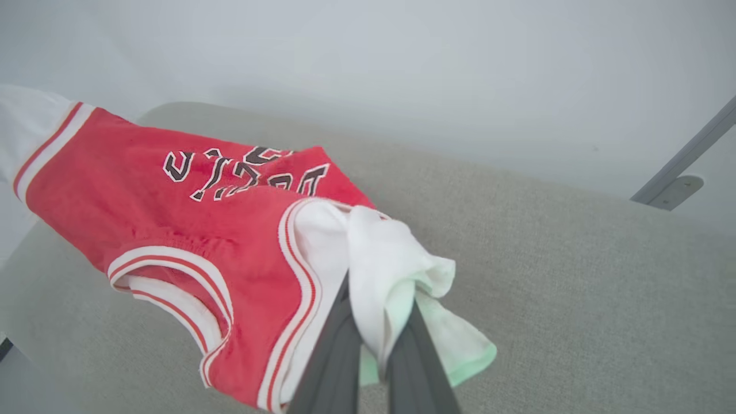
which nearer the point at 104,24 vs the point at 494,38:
the point at 494,38
